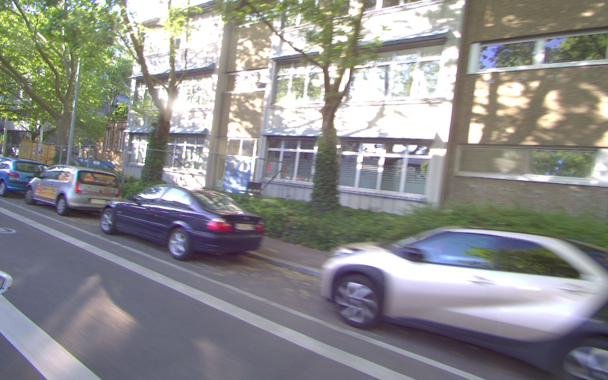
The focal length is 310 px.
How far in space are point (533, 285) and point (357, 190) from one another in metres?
10.3

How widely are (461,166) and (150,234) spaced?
10.9 m

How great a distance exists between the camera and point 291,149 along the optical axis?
50.9 ft

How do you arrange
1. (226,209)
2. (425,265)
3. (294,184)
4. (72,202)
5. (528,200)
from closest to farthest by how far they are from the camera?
(425,265) < (226,209) < (72,202) < (528,200) < (294,184)

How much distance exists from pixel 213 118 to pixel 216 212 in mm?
13842

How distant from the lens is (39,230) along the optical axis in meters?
6.82

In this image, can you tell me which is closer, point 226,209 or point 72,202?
point 226,209

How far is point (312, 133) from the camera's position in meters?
14.4

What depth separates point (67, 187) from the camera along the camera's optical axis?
915 centimetres

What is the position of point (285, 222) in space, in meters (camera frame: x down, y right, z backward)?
(0.69, -0.60, -9.42)

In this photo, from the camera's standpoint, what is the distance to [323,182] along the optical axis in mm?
10238

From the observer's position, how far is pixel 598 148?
33.0ft

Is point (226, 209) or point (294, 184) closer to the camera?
point (226, 209)

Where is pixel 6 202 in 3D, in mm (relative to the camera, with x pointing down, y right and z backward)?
(113, -9525, -9949)

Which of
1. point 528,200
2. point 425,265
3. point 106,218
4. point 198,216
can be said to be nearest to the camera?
point 425,265

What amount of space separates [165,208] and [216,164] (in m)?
12.9

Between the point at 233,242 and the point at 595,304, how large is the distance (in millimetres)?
5169

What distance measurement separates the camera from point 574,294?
306cm

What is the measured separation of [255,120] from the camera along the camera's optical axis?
17383 mm

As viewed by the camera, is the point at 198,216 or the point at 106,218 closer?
the point at 198,216

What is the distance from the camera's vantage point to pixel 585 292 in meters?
3.01

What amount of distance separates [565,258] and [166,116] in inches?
638

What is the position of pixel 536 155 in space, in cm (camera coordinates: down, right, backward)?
(-163, 910, -1230)
